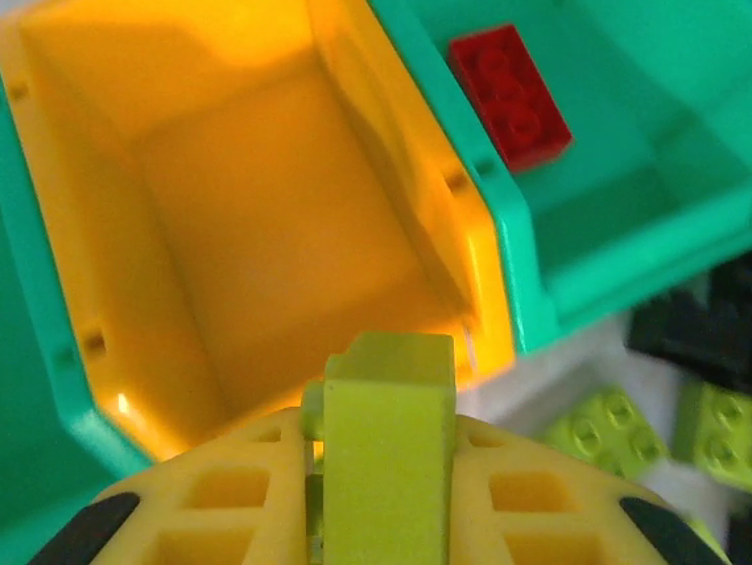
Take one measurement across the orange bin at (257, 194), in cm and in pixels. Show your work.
Real size ≈ 12.2 cm
Edges: (51, 241), (443, 132)
Apparent size = sqrt((443 - 51)^2 + (241 - 132)^2) = 407 px
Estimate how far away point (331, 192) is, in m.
0.237
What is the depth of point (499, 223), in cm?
15.4
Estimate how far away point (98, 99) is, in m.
0.212
